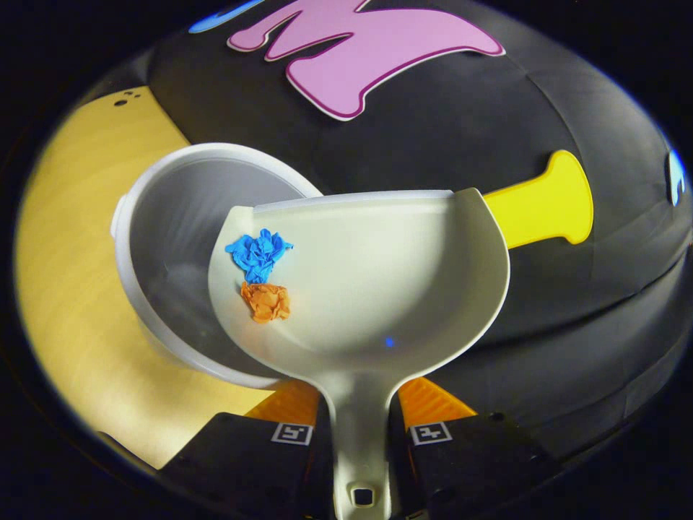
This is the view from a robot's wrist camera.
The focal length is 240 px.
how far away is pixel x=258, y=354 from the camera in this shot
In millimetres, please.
112mm
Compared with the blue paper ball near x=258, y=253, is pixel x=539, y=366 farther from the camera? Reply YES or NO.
YES
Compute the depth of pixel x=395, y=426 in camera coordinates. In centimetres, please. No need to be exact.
7cm
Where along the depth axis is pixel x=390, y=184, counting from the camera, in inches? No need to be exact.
11in
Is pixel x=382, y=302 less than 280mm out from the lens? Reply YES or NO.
YES
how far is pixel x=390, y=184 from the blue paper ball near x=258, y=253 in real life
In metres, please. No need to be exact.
0.20m
